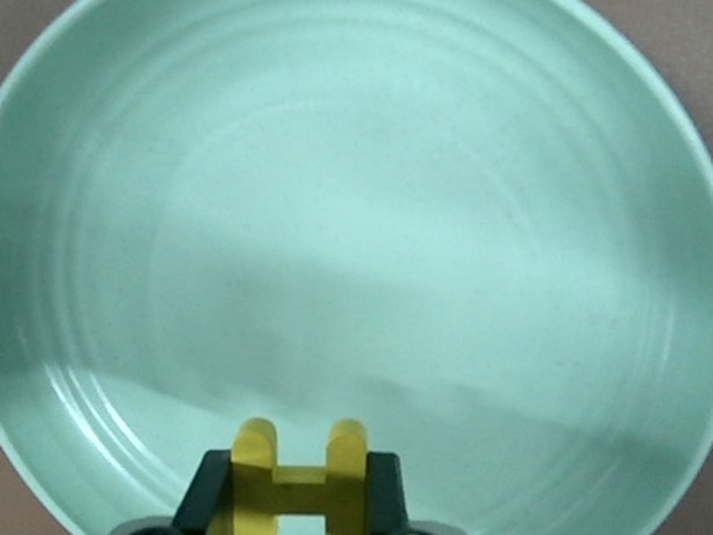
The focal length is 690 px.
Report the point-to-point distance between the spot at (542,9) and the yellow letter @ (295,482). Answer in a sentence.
A straight line from the spot at (542,9) to the yellow letter @ (295,482) would be 115 mm long.
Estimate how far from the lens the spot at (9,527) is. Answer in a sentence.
From the lens, the spot at (9,527) is about 240 mm away.
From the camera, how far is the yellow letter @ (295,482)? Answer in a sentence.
From the lens, the yellow letter @ (295,482) is about 149 mm away.
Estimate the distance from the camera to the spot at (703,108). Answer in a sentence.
Along the camera's viewing axis, the spot at (703,108) is 170 mm out.
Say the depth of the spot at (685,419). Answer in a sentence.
The spot at (685,419) lies at roughly 174 mm from the camera.
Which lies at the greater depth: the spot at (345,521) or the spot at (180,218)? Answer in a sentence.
For the spot at (345,521) versus the spot at (180,218), the deeper object is the spot at (180,218).
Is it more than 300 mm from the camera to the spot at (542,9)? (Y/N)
N
